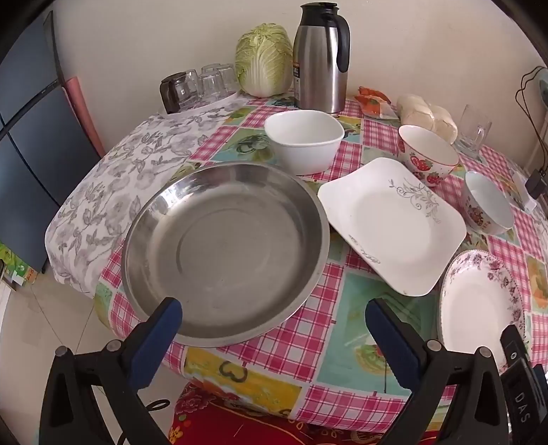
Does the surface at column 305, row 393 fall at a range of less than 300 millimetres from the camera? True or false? true
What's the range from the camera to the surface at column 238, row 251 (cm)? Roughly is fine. 23 centimetres
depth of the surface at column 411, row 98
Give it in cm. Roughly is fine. 37 centimetres
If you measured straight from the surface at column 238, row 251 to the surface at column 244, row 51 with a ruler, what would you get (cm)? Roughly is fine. 47 centimetres
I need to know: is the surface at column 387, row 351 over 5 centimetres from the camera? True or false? true
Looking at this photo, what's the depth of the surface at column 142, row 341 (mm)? 62 millimetres
